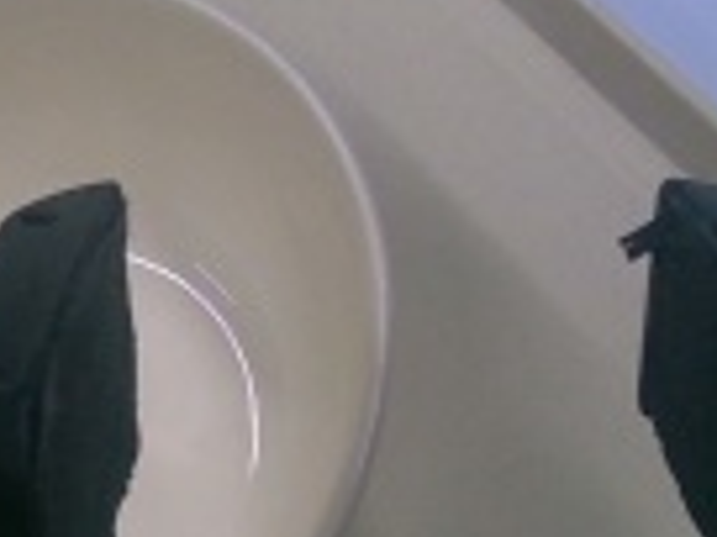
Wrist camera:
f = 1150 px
Operator: how far is it the spot at (440, 223) to the spot at (86, 155)
A. 112mm
B. 67mm
Robot: B. 67mm
Operator: Need to know if the spot at (688, 286) is further from the camera than the spot at (86, 155).
A. Yes
B. No
Robot: B. No
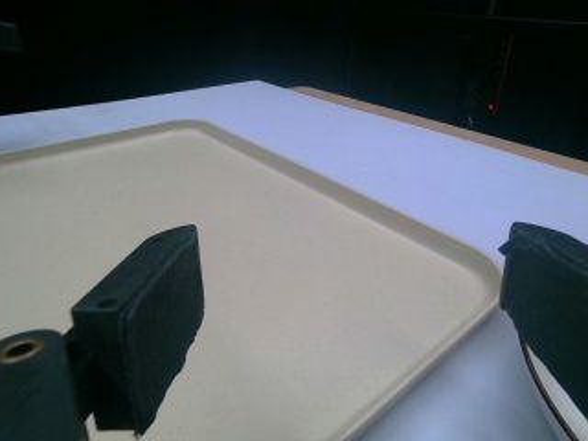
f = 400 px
Operator: how far is it the spot at (15, 256) to the spot at (146, 254)
A. 210mm
B. 147mm
C. 71mm
D. 102mm
Robot: A. 210mm
Operator: Need to know if the spot at (125, 355) is further from the camera than the spot at (15, 256).
A. Yes
B. No
Robot: B. No
